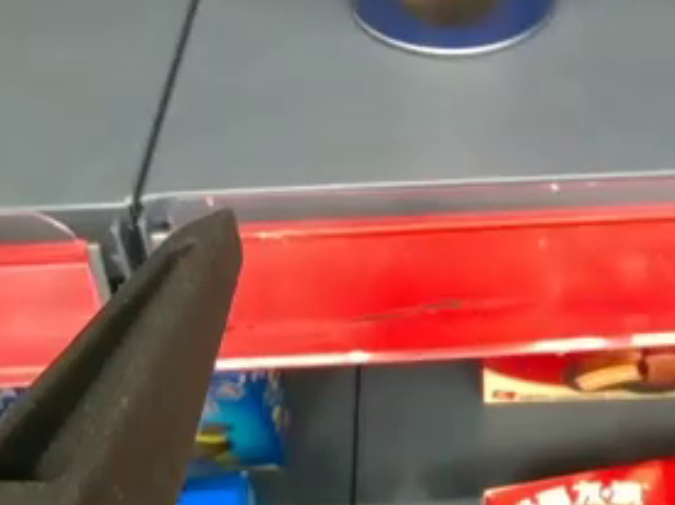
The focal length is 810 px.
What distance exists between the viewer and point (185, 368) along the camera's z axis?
0.11m

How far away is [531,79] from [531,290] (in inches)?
2.47

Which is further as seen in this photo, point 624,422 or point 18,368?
point 624,422

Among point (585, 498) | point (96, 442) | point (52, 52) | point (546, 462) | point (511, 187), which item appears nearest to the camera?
point (96, 442)

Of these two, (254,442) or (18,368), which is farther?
(254,442)

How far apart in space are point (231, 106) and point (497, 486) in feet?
1.26

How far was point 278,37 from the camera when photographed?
0.825 feet

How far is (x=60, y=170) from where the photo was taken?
0.23 meters

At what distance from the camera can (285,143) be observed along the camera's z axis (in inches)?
8.76

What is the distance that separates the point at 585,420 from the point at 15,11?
1.423ft

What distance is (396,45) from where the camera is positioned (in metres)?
0.24

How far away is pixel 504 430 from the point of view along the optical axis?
0.56 m

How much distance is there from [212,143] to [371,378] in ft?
1.31

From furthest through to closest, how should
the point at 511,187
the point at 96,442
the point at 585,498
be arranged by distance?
the point at 585,498 → the point at 511,187 → the point at 96,442

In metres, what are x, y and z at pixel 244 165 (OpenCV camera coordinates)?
(-0.023, -0.023, 0.219)

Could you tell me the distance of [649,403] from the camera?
547 mm

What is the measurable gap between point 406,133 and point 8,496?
157mm

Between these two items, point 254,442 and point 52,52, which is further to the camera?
point 254,442

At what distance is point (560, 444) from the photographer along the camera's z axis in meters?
0.54

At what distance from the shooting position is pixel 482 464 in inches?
21.44

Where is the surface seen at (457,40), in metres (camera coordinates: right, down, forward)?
(0.035, -0.061, 0.230)

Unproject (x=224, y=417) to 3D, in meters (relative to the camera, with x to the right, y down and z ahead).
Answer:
(-0.067, 0.103, 0.519)

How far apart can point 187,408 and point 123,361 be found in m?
0.01
